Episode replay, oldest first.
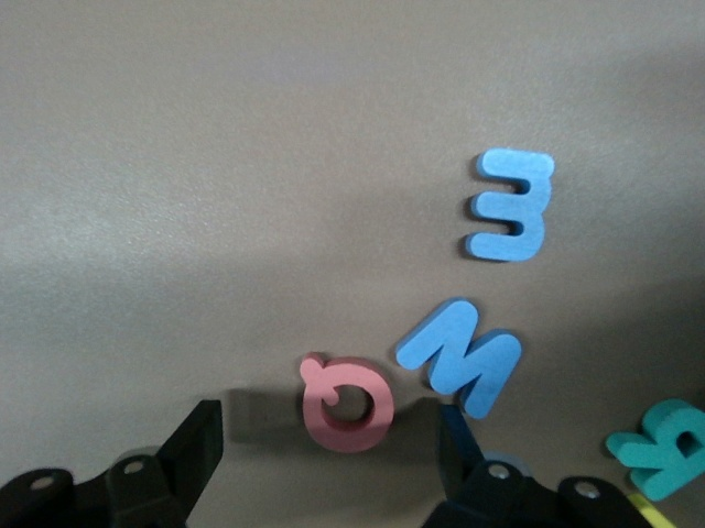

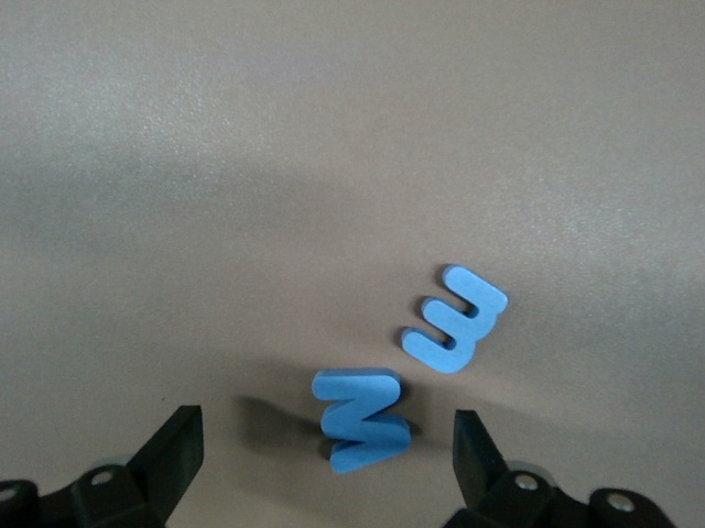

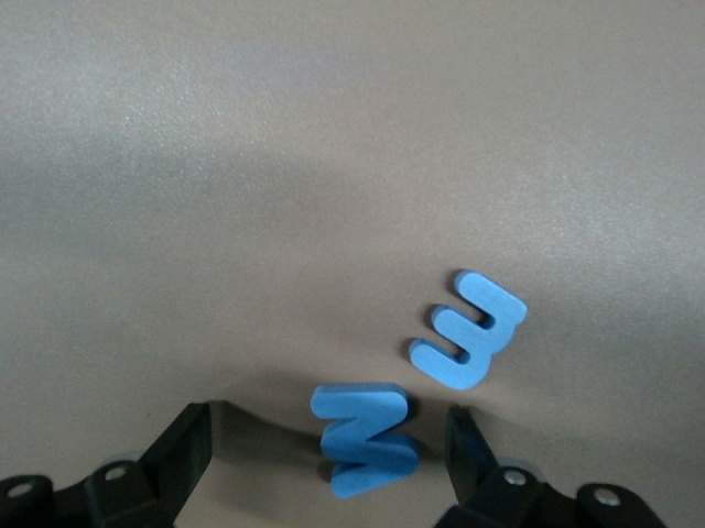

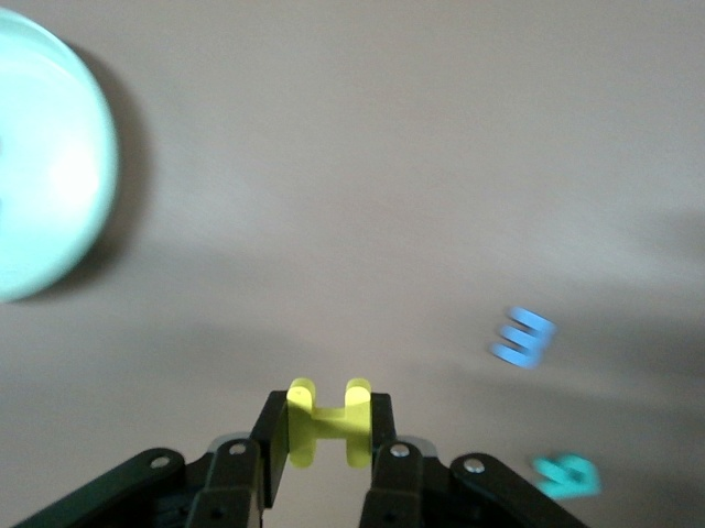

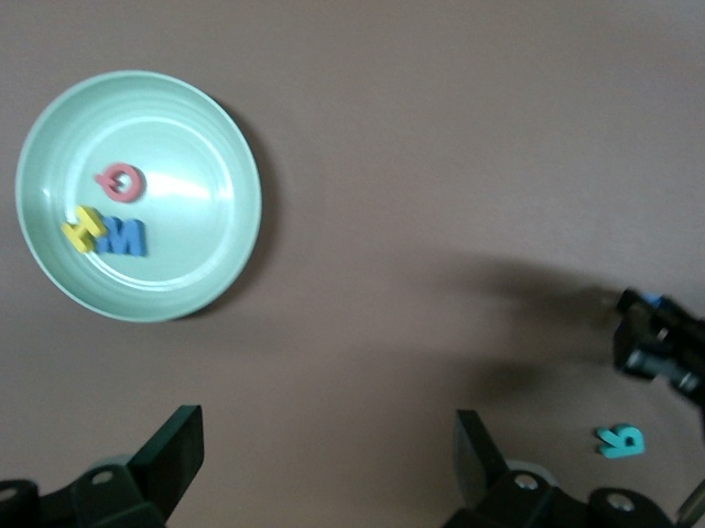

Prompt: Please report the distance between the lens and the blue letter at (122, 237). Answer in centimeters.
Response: Somewhere near 35.7 cm.

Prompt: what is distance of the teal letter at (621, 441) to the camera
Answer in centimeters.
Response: The teal letter at (621, 441) sits about 36.8 cm away.

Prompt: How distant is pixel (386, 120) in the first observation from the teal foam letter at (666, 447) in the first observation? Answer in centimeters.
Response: It's about 14.9 cm.

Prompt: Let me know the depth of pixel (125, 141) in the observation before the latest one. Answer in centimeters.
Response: 30.6 cm or so.

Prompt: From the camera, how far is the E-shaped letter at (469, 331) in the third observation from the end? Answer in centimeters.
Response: Around 13.6 cm.

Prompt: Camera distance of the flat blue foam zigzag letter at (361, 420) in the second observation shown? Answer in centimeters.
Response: Looks like 15.7 cm.

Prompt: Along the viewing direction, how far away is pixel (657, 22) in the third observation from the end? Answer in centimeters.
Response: Approximately 12.9 cm.

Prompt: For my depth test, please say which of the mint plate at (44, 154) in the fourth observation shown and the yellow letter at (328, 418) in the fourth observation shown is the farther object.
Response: The mint plate, by depth.

